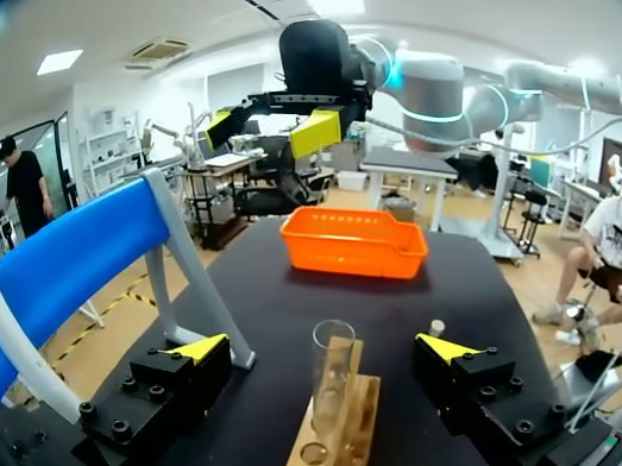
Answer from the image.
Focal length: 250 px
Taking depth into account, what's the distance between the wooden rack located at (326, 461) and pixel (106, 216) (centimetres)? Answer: Approximately 27.0 centimetres.
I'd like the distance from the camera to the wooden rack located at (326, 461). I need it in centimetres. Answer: Approximately 13.4 centimetres.
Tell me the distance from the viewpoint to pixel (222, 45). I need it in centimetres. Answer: Approximately 311.5 centimetres.
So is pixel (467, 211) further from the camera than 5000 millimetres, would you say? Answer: No.
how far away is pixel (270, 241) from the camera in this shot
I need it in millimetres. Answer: Approximately 650 millimetres.
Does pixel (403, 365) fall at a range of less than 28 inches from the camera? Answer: Yes.
